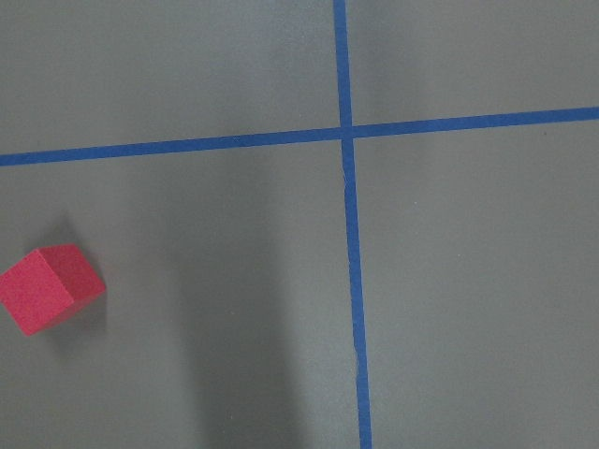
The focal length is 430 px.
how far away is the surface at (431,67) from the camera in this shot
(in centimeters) around 35.5cm
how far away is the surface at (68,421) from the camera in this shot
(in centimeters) around 38.3cm
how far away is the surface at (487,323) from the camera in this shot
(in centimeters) around 35.9cm
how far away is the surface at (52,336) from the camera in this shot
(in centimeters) around 38.2cm
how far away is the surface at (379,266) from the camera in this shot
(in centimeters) around 36.3cm
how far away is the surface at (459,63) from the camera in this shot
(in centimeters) around 35.4cm
